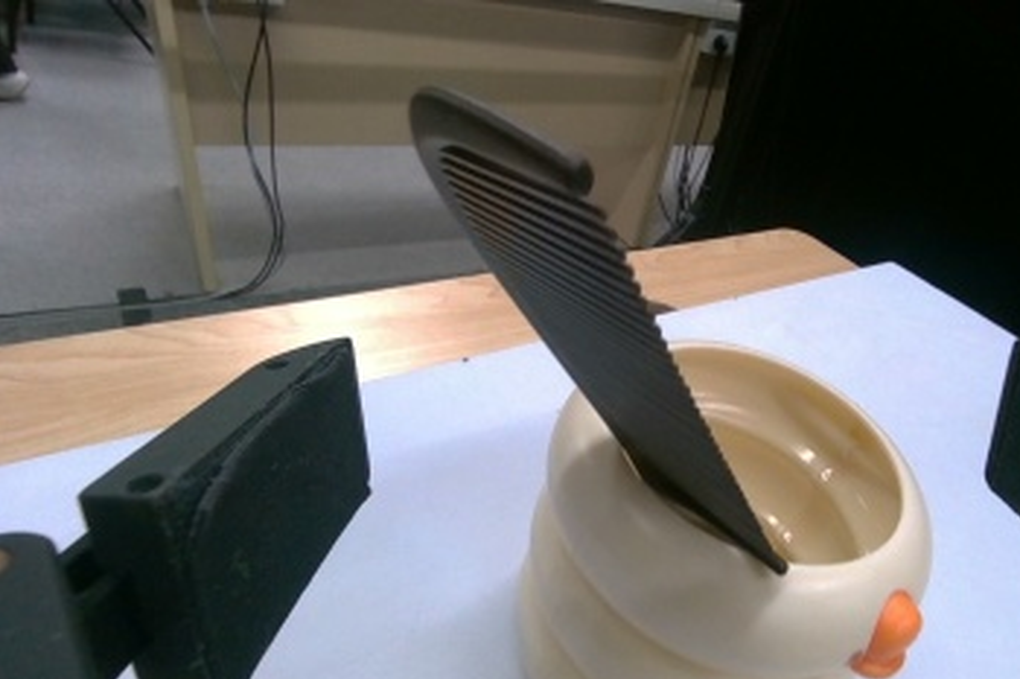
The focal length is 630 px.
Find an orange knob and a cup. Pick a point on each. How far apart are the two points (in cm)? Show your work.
Orange knob: pixel (890, 639), depth ≈ 13.6 cm
Cup: pixel (721, 581), depth ≈ 13.2 cm
Gap across the image ≈ 4.0 cm
Depth gap = 13.6 - 13.2 = 0.4 cm
Distance = √(gap across the image² + depth gap²) = √(4.0² + 0.4²) = 4.0 cm
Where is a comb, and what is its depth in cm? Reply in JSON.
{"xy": [575, 298], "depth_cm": 8.8}
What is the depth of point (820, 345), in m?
0.41
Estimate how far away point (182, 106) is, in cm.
116.9
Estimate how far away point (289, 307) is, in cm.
35.5
